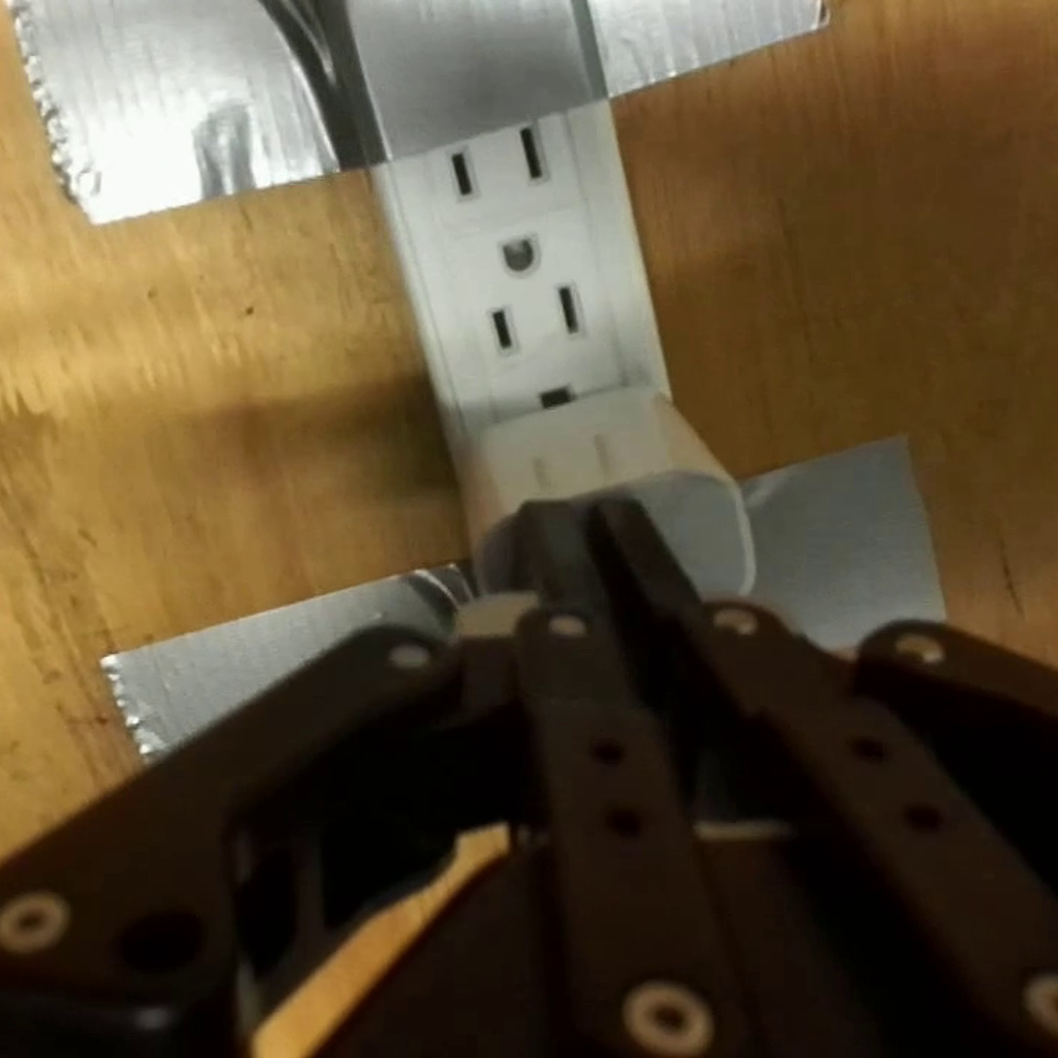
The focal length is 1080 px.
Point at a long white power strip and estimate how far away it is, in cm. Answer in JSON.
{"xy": [507, 203], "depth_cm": 19.2}
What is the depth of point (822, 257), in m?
0.222
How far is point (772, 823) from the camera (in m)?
0.104
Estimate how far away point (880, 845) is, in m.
0.088
